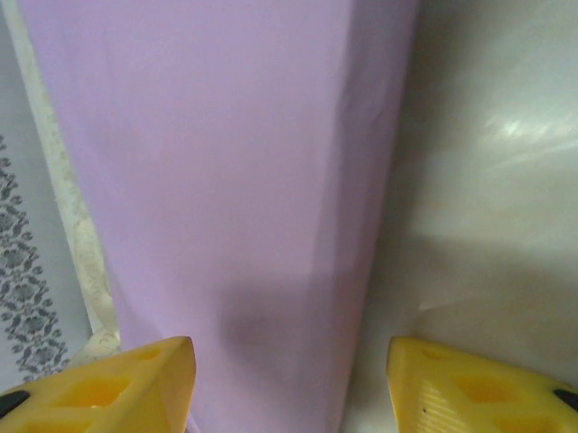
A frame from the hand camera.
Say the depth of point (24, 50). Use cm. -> 41.6 cm
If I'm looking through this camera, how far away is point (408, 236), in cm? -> 8.7 cm
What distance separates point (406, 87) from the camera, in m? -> 0.078 m
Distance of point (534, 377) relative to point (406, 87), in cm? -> 6.4 cm
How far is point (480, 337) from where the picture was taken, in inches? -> 3.1 in
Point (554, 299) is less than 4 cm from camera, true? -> Nope
